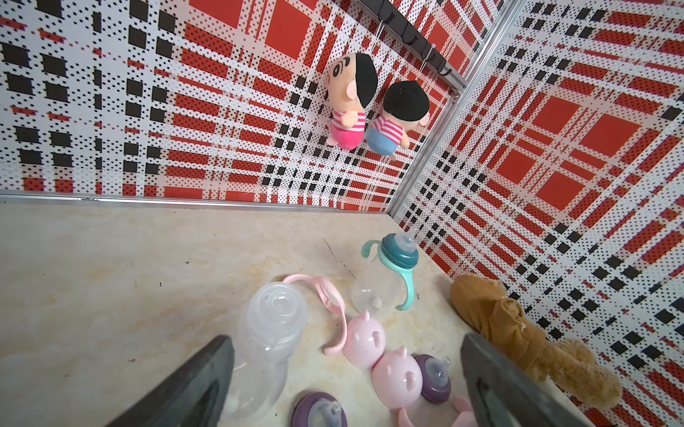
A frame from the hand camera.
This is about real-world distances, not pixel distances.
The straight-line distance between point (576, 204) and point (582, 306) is 231 millimeters.
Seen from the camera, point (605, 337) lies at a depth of 544 millimeters.
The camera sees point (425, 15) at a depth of 556 millimeters.
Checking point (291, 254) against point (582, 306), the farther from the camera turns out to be point (582, 306).
